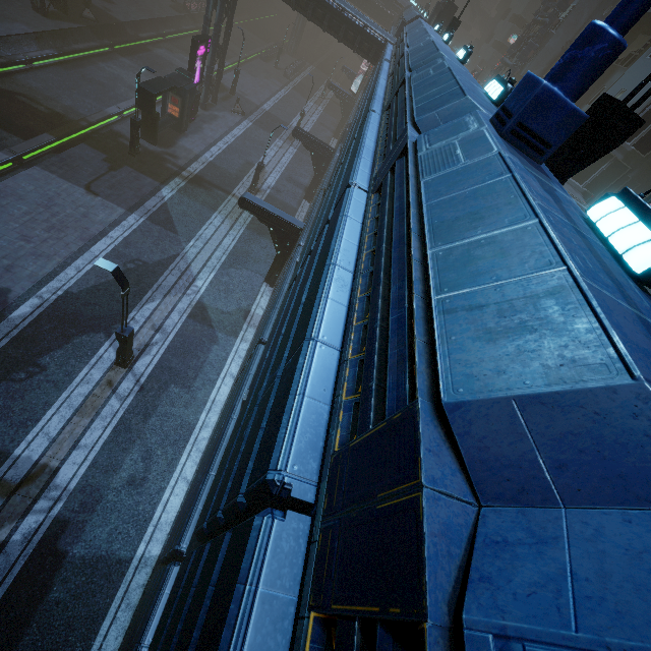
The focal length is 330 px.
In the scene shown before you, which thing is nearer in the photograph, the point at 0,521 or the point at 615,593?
the point at 615,593

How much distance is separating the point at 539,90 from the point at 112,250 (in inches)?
755

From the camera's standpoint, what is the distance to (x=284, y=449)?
2.83 metres

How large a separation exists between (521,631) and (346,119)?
4670cm

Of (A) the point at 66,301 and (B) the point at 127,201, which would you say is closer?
(A) the point at 66,301

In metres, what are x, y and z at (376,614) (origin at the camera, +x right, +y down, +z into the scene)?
(0.24, 1.37, 1.54)

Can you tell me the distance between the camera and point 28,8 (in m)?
27.0

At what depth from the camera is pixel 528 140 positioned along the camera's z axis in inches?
171

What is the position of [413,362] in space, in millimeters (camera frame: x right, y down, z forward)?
(659, 278, 2438)

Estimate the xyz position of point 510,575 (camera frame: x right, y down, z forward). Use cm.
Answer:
(76, 103, 134)

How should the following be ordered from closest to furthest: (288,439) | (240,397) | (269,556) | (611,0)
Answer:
(269,556), (288,439), (240,397), (611,0)

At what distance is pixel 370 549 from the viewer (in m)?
1.78

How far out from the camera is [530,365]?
1830 mm

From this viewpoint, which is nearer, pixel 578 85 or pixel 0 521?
pixel 578 85

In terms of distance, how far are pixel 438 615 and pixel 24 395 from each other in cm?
1574

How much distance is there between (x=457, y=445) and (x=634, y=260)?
2.46 metres

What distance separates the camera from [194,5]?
1783 inches

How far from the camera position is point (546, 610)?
47.0 inches

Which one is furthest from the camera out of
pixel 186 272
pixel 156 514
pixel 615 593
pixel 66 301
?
pixel 186 272

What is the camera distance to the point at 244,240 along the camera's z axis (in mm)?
22406

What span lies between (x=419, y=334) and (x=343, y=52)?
9881cm

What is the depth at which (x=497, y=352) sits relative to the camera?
1978mm

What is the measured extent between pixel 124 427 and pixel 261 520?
1297cm
